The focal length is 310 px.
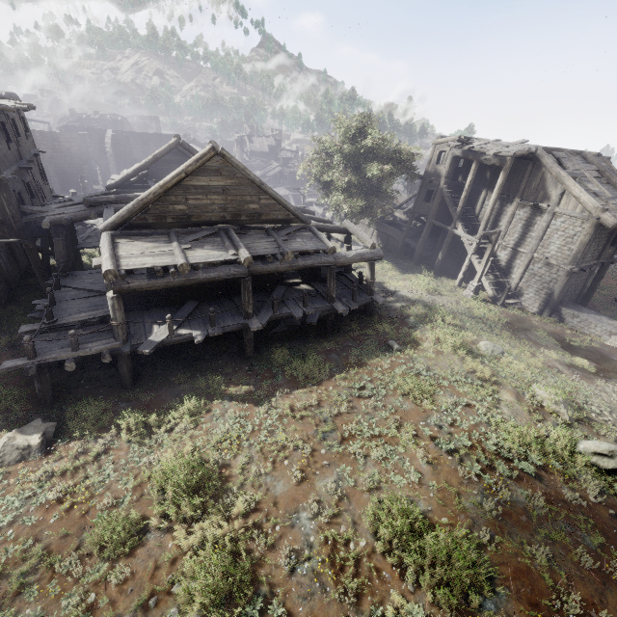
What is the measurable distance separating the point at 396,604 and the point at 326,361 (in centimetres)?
815

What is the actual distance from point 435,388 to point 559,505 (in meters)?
4.39

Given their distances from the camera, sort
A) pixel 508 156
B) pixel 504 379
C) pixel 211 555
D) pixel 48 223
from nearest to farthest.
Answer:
pixel 211 555
pixel 504 379
pixel 48 223
pixel 508 156

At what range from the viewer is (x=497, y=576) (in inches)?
237

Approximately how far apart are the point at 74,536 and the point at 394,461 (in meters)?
7.90

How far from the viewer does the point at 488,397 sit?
10.5m

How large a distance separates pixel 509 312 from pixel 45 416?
23965 millimetres

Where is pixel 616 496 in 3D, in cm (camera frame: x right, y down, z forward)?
(800, 489, 801)

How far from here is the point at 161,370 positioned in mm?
12539

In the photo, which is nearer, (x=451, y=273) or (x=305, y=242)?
(x=305, y=242)

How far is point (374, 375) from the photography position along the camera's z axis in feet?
39.4

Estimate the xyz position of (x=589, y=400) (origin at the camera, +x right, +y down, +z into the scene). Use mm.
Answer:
(11209, 3672, 12305)

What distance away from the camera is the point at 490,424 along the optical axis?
9.39 metres

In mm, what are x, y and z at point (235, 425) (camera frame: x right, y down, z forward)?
(-2332, 3752, 9883)

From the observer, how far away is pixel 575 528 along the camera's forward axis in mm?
6988

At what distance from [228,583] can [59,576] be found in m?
3.53

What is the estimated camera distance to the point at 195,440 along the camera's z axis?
9297 mm

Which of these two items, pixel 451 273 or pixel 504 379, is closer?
pixel 504 379

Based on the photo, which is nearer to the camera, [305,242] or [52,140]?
[305,242]

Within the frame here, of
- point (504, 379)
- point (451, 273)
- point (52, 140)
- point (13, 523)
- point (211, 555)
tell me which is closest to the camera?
point (211, 555)

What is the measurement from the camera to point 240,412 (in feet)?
34.1

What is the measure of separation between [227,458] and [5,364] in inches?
289

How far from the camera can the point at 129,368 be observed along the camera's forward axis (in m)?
11.2
